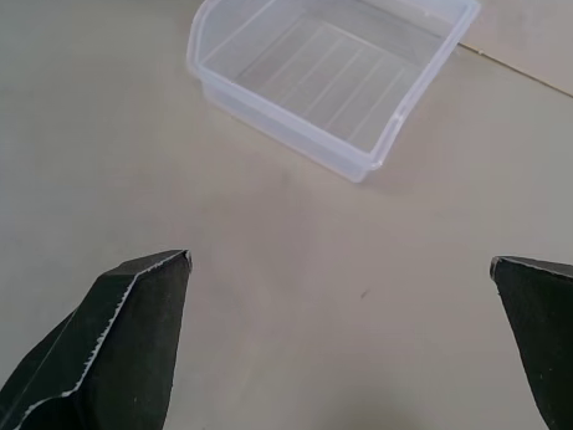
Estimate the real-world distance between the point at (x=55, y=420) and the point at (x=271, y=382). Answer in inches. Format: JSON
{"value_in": 4.9}
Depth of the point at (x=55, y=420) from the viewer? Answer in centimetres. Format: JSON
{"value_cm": 5.8}
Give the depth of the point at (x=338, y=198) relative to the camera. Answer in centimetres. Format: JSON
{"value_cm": 22.6}
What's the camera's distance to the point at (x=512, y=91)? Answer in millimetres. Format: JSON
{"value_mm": 279}
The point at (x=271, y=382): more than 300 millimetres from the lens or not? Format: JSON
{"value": false}
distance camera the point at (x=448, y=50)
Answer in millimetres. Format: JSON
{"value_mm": 231}
